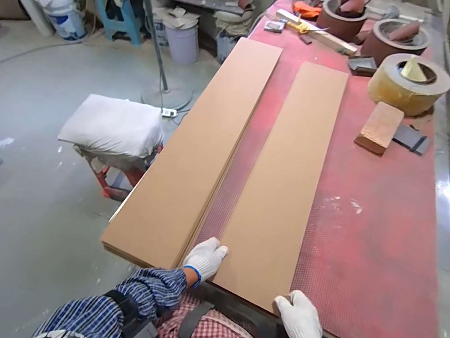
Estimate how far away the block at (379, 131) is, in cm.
88.7
